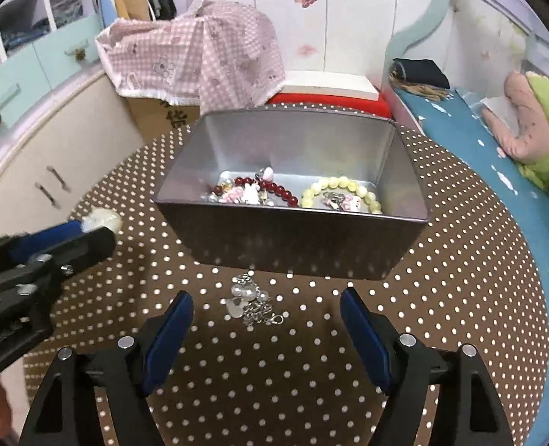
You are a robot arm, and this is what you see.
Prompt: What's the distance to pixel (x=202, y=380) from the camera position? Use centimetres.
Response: approximately 11.6 centimetres

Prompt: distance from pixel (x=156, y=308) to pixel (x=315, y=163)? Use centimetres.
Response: approximately 16.7 centimetres

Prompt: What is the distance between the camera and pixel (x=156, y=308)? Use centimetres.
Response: approximately 14.6 centimetres

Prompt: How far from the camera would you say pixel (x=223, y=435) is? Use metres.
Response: approximately 0.094 metres

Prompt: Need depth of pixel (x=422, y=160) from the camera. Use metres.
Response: approximately 0.223 metres

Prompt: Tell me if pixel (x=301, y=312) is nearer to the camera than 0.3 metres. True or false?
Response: true

